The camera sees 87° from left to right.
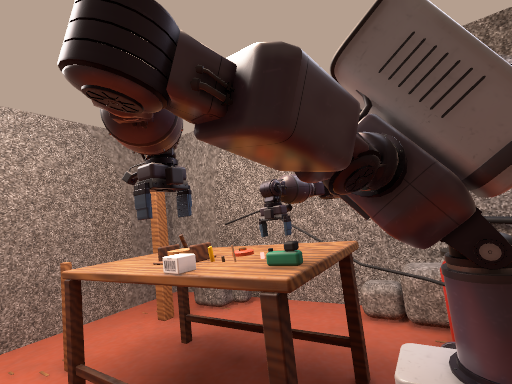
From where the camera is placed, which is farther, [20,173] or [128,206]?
[128,206]

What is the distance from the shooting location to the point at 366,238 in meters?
2.665

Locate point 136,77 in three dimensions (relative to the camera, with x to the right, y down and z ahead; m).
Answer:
(-0.105, -0.100, 0.235)

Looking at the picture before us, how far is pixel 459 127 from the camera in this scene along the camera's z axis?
0.482 metres

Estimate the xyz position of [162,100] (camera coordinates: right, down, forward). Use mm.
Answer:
(-96, -94, 274)

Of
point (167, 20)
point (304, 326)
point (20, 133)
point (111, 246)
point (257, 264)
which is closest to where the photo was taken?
point (167, 20)

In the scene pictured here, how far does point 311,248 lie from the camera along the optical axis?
142.8 cm

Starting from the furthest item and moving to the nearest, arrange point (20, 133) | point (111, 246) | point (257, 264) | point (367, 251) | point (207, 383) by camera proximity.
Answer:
1. point (111, 246)
2. point (20, 133)
3. point (367, 251)
4. point (207, 383)
5. point (257, 264)

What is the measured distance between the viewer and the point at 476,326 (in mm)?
515

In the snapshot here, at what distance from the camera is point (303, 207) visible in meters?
3.043

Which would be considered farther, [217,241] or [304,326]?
[217,241]

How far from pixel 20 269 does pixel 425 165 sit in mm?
3525

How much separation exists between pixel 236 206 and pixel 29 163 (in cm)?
232.2

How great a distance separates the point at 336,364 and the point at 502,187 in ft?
5.439

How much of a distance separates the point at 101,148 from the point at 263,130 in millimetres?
3863

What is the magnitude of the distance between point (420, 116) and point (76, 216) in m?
3.609

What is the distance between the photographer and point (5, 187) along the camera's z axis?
266.3cm

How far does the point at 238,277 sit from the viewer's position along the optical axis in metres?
0.921

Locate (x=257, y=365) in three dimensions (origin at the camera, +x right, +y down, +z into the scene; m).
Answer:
(0.010, 1.160, 1.791)

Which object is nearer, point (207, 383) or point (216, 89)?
point (216, 89)

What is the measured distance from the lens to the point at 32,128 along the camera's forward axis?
9.586 ft

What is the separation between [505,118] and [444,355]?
0.543 meters

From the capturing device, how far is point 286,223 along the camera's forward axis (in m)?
0.994
